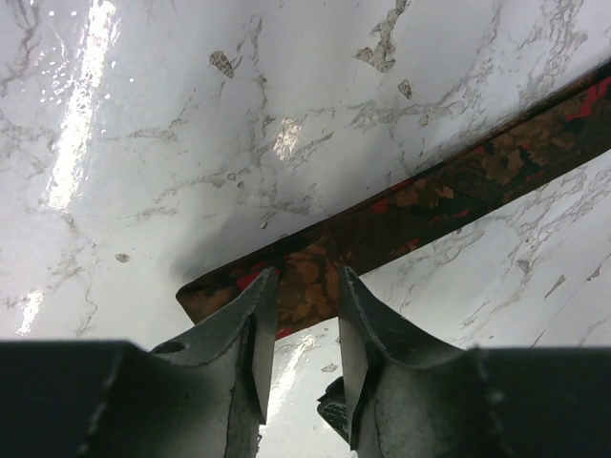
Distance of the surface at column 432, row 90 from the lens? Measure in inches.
6.7 in

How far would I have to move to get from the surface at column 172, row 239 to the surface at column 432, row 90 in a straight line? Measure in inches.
5.4 in

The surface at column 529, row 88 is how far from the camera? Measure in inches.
7.2 in

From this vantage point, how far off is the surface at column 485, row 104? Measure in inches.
7.1 in

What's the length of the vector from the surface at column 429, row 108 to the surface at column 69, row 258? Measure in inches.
6.8 in

